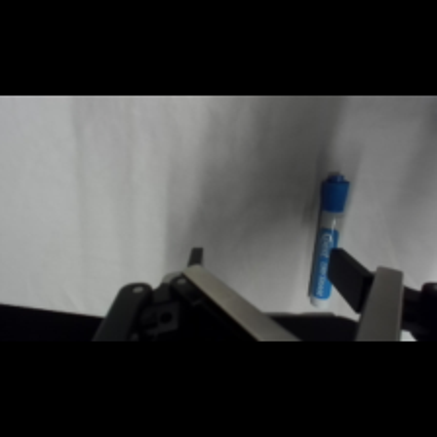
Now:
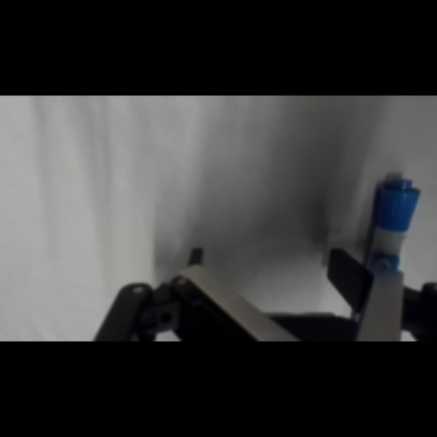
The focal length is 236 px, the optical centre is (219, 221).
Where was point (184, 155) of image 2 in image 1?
[182, 157]
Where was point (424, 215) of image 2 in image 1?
[357, 201]
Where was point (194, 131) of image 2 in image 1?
[189, 140]
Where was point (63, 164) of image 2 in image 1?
[93, 165]
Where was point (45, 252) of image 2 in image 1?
[77, 232]
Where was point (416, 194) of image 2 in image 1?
[347, 184]
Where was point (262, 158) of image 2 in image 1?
[239, 160]
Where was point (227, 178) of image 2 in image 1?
[214, 174]
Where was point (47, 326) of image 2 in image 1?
[76, 292]
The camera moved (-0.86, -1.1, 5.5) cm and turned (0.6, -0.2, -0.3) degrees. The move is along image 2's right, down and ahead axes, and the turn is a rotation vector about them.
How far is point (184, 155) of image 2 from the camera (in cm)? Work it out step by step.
Match in image 1: (182, 157)
Lens distortion: small
Corrected for the turn = (182, 157) rotated by (-0.6, 0.2, 0.3) degrees = (183, 159)
Disparity in y = 159 - 155 = 4 px, too small to triangulate
Depth ~ 14.6 cm
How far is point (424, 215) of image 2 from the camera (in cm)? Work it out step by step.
Match in image 1: (357, 201)
Lens distortion: small
Corrected for the turn = (357, 201) rotated by (-0.6, 0.2, 0.3) degrees = (358, 204)
Disparity in x = 358 - 424 = -66 px
Pixels from centre = 358 - 219 = 139 px
Depth = (focal length * move right - pixels from centre * move ahead) / disparity = (236 * (-0.86) - 139 * 5.5) / (-66) = (-202.96 - 764.5) / (-66) = -967.46 / (-66) = 14.7 cm
